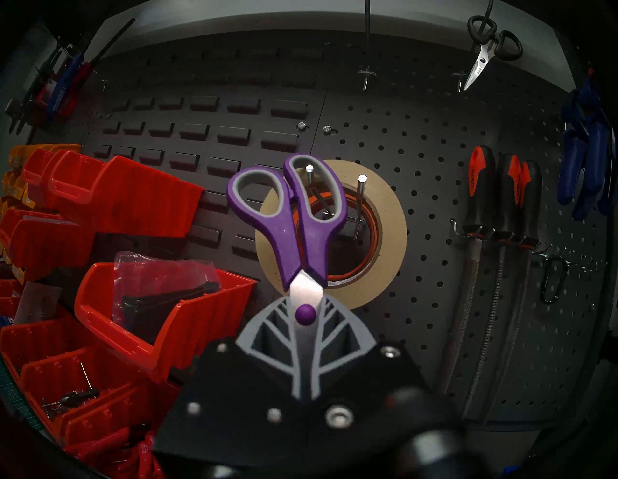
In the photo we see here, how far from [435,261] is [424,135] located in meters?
0.16

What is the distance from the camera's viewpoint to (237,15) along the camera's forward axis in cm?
50.9

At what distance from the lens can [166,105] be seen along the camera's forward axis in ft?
1.21

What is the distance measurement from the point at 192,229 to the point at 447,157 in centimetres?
35.3

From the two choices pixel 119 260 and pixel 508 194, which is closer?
pixel 119 260

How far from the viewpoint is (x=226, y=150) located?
13.19 inches

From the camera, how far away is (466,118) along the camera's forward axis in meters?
0.27

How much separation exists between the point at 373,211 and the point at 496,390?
263mm

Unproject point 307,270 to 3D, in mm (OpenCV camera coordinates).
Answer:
(1, 16, 115)

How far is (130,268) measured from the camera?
19.8cm

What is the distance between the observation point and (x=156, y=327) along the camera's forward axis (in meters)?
0.20

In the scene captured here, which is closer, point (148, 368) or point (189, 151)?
point (148, 368)

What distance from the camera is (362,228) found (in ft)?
0.94

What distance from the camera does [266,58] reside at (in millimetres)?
341

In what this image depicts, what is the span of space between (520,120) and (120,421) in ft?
2.05

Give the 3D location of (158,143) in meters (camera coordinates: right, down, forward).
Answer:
(-0.244, -0.158, 0.364)

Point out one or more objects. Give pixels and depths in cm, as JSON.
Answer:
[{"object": "cream tape roll", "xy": [384, 240], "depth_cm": 16.6}, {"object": "scissors", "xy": [291, 227], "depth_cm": 12.1}, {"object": "pegboard", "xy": [427, 167], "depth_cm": 27.7}]

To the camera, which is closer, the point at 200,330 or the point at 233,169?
the point at 200,330
